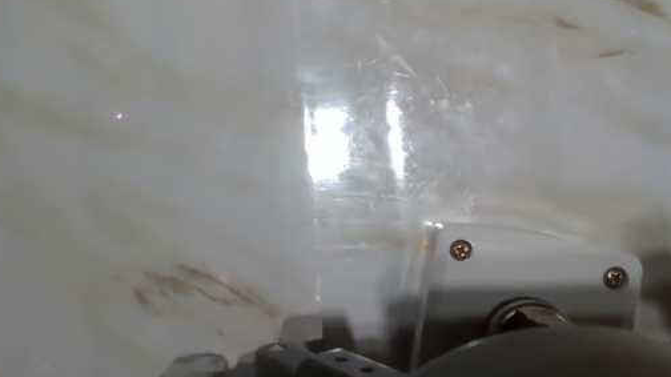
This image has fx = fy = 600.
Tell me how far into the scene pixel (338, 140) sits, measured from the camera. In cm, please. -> I'd say 29.9 centimetres.
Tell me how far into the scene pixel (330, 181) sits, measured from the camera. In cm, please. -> I'd say 29.9 centimetres.
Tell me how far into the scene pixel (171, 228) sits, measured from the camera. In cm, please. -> I'd say 30.4 centimetres.
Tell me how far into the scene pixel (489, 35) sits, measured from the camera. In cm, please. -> I'd say 29.5 centimetres.
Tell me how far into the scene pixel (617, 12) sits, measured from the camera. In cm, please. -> I'd say 29.0 centimetres.
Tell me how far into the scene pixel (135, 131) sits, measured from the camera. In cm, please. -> I'd say 30.9 centimetres.
